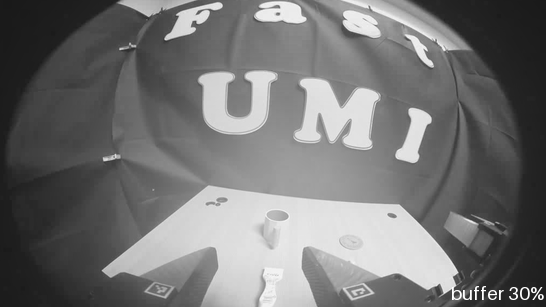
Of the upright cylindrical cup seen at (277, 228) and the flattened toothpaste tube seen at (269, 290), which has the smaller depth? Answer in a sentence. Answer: Of the upright cylindrical cup seen at (277, 228) and the flattened toothpaste tube seen at (269, 290), the lower depth value goes to the flattened toothpaste tube.
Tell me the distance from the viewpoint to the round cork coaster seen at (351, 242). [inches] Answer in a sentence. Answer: The round cork coaster seen at (351, 242) has a depth from the camera of 18.7 inches.
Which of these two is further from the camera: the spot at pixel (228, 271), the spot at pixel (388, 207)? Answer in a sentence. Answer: In this photo, of the spot at pixel (228, 271) and the spot at pixel (388, 207), the more distant one is the spot at pixel (388, 207).
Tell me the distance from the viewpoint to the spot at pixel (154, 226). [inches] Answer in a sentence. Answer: The spot at pixel (154, 226) has a depth from the camera of 25.6 inches.
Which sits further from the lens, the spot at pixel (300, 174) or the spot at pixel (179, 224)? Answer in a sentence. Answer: Of the two, the spot at pixel (179, 224) and the spot at pixel (300, 174), the farther is the spot at pixel (300, 174).
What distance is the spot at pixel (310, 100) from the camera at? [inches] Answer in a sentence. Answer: The spot at pixel (310, 100) has a depth from the camera of 25.0 inches.
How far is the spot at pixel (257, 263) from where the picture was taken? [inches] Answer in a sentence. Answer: Along the camera's viewing axis, the spot at pixel (257, 263) is 14.6 inches out.
